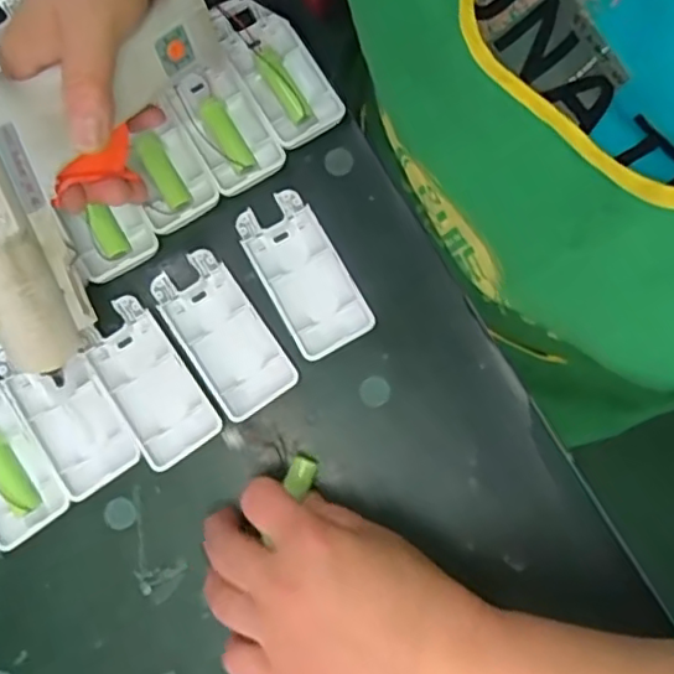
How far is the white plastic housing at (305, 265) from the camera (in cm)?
42.0
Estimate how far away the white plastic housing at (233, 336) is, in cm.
41.4
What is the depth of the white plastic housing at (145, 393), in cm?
41.0
